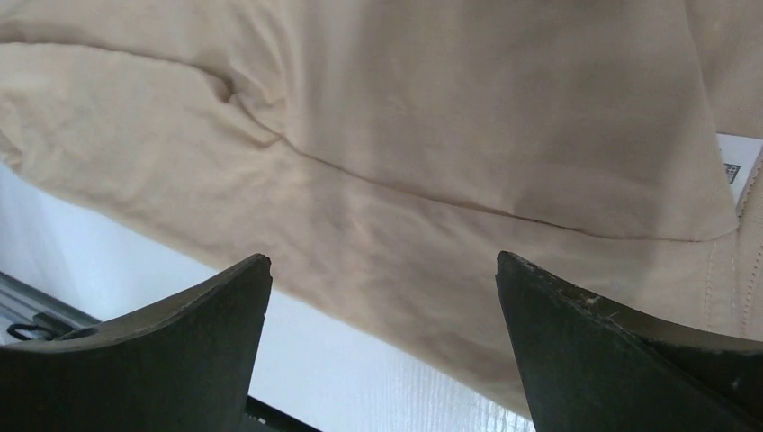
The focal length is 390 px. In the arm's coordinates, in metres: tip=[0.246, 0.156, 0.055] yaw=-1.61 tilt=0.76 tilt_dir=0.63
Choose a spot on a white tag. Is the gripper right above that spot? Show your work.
White tag: at (740, 162)
Spot straight below the gripper: (428, 230)
Offset right in the image ~ 0.105 m
Offset up in the image ~ 0.042 m
Image right, in the arm's axes = (cos(yaw), sin(yaw)) = (cos(-1.61), sin(-1.61)) = (-0.039, -0.999)
Image up, in the arm's axes = (-sin(yaw), cos(yaw)) = (0.999, -0.039)
Move = offset right * image right + offset up * image up = 0.105 * (-0.039, -0.999) + 0.042 * (0.999, -0.039) = (0.038, -0.107) m
New position = tip + move = (0.246, 0.156) + (0.038, -0.107) = (0.284, 0.049) m
Distance to move = sqrt(0.038**2 + (-0.107)**2) = 0.114 m
Lined up (within 0.02 m)? 0.114 >= 0.02, so no
